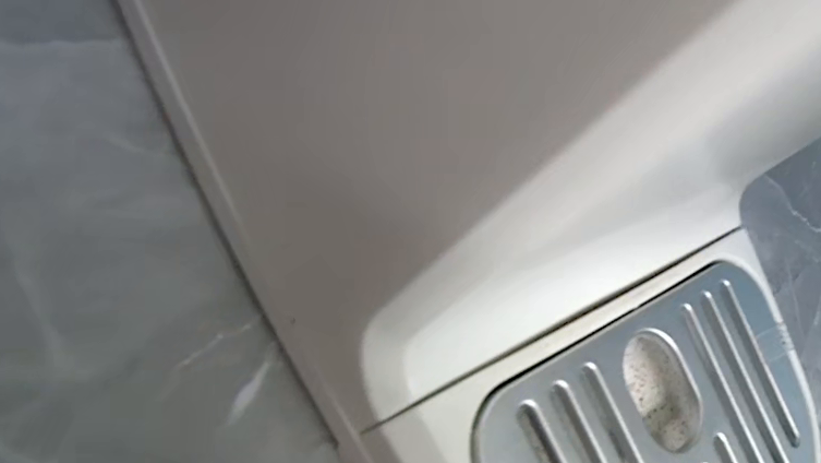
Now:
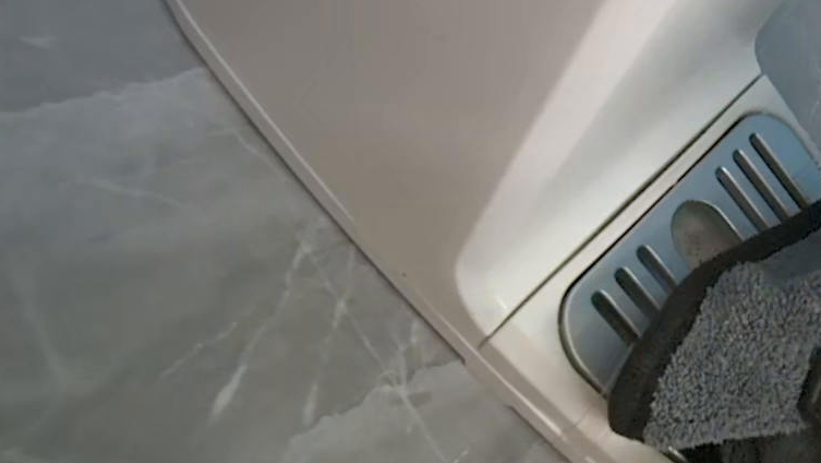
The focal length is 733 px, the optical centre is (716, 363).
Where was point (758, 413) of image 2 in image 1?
moved
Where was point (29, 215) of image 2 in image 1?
[30, 165]
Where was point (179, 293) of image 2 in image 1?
[200, 275]
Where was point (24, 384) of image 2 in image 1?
[14, 364]
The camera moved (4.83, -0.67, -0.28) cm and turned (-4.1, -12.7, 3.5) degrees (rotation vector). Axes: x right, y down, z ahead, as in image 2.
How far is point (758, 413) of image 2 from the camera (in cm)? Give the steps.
Same point in image 1: it moved, so can't triangulate
Estimated depth ~ 15.7 cm
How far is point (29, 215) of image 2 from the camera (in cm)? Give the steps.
Same point in image 1: (30, 165)
Lens distortion: small, but non-square pixels can throw off triangulation
Estimated depth ~ 14.3 cm
